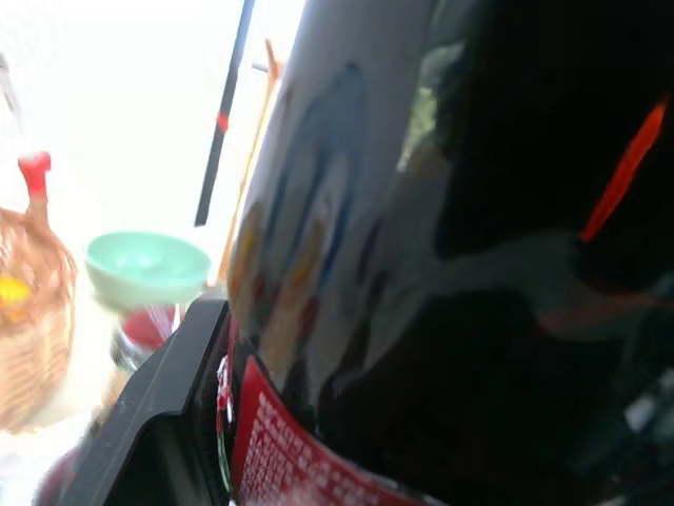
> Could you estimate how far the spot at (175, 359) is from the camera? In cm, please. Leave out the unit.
6.7
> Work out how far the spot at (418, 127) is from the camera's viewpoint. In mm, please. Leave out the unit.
55
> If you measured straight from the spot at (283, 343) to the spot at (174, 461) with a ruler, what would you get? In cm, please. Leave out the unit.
2.4
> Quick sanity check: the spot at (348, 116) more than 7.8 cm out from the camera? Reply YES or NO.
NO
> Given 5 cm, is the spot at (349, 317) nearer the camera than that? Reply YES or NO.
NO
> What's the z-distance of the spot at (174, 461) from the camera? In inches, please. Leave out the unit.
2.4
